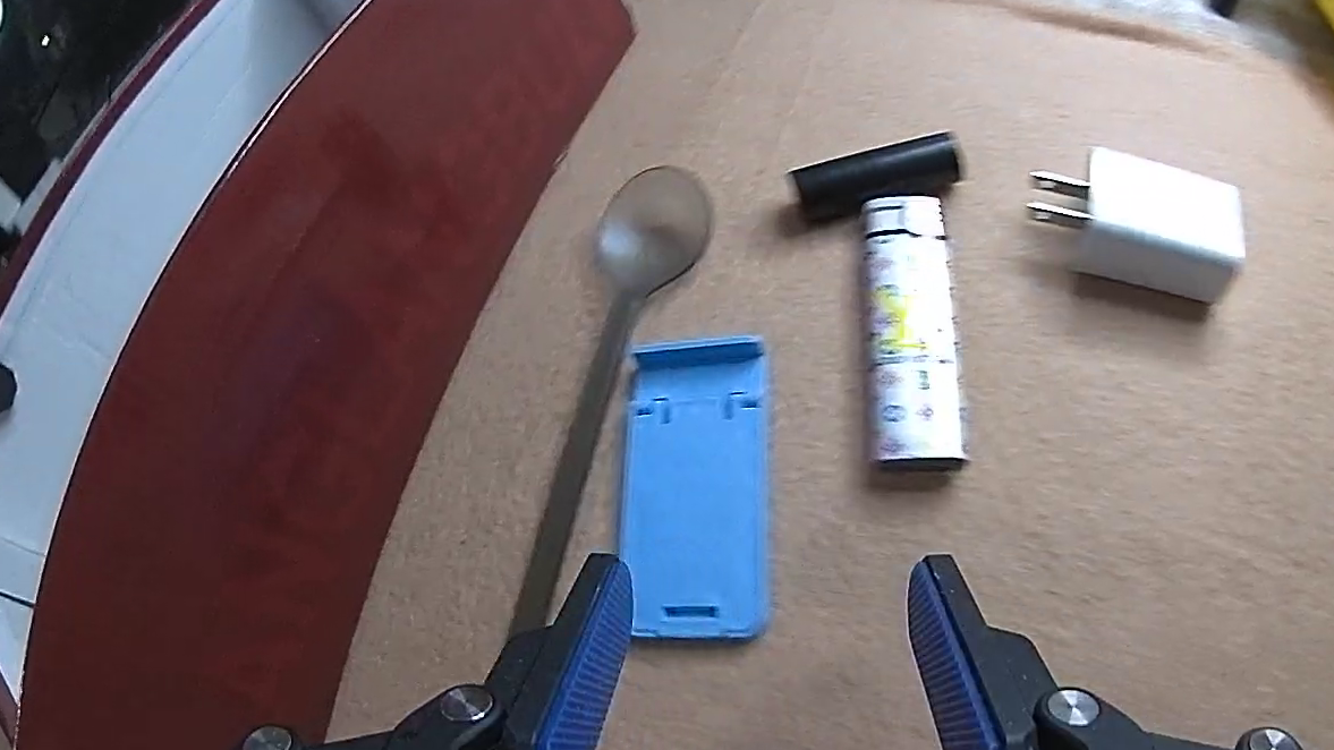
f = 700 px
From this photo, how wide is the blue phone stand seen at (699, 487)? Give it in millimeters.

It measures about 39 mm.

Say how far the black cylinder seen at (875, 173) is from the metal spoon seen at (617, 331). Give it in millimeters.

Around 89 mm.

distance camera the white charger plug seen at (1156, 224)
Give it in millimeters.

I'd estimate 167 mm.

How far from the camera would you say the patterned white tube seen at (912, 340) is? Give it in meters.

That's 0.177 m.

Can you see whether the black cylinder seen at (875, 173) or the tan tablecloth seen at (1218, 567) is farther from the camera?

The black cylinder.

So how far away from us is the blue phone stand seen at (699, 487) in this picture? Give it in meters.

I'd estimate 0.175 m.

